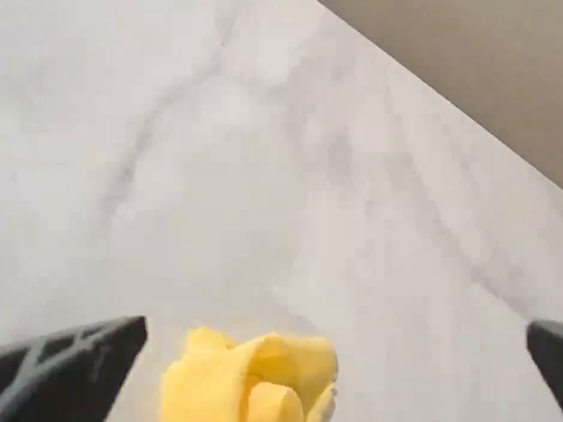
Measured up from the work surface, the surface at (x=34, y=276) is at 0.0 centimetres.
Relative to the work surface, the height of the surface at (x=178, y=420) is 3.3 centimetres.
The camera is 34.6 centimetres above the work surface.
